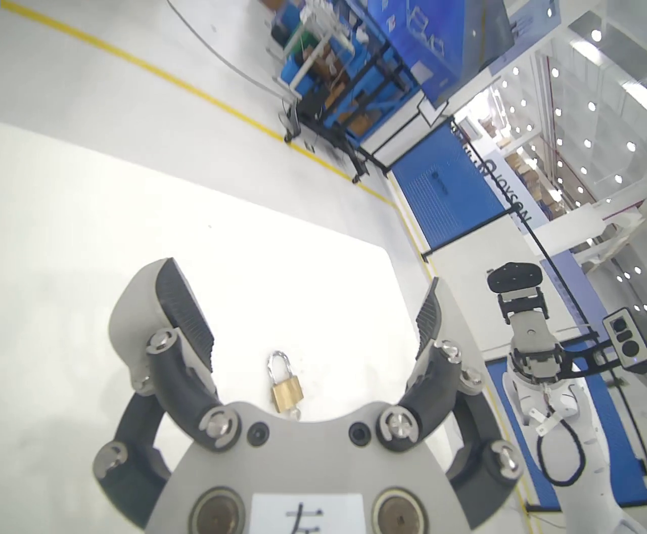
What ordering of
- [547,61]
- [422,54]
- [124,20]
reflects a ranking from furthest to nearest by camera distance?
[547,61] → [422,54] → [124,20]

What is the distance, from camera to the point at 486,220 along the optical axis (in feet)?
8.521

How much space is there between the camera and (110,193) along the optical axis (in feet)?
0.922

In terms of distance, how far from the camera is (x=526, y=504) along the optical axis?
7.153ft

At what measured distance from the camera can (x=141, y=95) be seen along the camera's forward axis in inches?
49.52

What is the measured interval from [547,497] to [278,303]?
3701mm

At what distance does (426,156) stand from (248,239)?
3379 mm

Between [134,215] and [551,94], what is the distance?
453.98 inches

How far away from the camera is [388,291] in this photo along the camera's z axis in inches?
26.29

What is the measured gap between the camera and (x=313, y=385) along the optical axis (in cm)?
37.8

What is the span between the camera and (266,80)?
2.347 meters

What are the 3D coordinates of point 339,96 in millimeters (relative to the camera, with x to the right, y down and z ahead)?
(225, -1550, 2154)

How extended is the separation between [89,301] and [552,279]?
3241 mm

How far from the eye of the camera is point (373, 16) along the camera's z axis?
1549mm

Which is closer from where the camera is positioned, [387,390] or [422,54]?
[387,390]

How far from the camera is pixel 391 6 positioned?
1519 millimetres

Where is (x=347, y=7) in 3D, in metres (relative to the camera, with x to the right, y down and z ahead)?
(0.438, -3.523, 3.052)

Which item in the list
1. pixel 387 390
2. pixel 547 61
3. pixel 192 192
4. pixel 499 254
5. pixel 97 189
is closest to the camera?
pixel 97 189

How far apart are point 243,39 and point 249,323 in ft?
10.757

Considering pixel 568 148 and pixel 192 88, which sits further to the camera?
pixel 568 148

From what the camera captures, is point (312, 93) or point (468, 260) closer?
point (312, 93)

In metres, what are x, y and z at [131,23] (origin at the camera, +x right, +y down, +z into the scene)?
(-1.210, -1.609, 1.412)

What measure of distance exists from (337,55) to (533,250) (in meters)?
2.873
